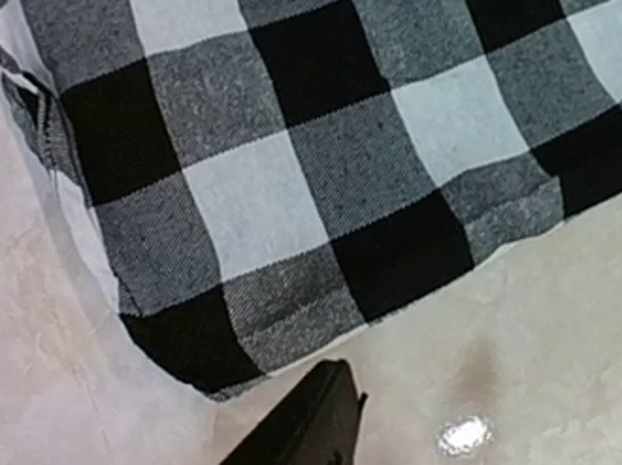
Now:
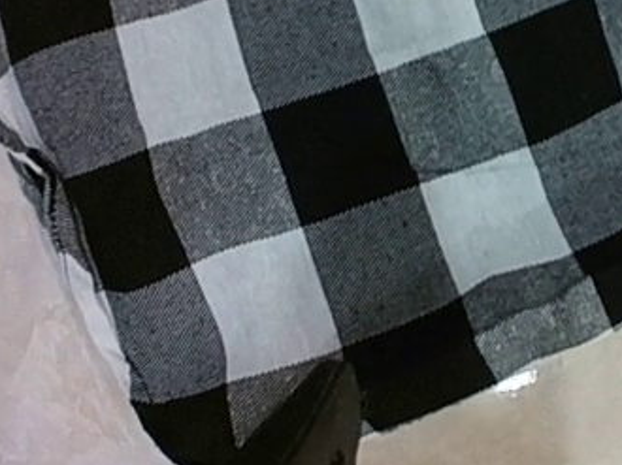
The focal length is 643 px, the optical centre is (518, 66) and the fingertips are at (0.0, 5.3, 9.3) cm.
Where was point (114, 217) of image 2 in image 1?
[109, 126]
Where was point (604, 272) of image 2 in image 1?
[565, 172]
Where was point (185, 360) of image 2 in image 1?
[175, 268]
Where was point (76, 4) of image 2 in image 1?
out of view
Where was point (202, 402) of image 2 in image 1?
[195, 307]
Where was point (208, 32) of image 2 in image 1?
out of view
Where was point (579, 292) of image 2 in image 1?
[548, 189]
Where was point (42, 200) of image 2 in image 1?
[35, 118]
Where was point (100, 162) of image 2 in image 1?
[99, 71]
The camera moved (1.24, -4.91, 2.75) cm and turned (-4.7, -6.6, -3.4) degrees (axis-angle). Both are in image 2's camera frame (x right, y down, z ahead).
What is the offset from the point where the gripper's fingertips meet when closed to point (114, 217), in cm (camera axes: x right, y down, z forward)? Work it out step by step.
In image 1: (109, 126)
Lens distortion: too large to triangulate
Estimated depth ≈ 16.6 cm
Right of the camera ≈ -12.4 cm
Down from the camera ≈ 4.6 cm
Offset = (right, down, depth) − fingertips = (-12.4, 4.6, 16.6) − (0.0, 5.3, 9.3) = (-12.4, -0.7, 7.3) cm
Is that point where the fingertips would close? no
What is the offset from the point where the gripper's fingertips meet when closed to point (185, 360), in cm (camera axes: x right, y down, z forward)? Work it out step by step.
In image 1: (175, 268)
Lens distortion: too large to triangulate
Estimated depth ≈ 16.9 cm
Right of the camera ≈ -10.5 cm
Down from the camera ≈ 9.2 cm
Offset = (right, down, depth) − fingertips = (-10.5, 9.2, 16.9) − (0.0, 5.3, 9.3) = (-10.5, 3.9, 7.6) cm
Is that point where the fingertips would close? no
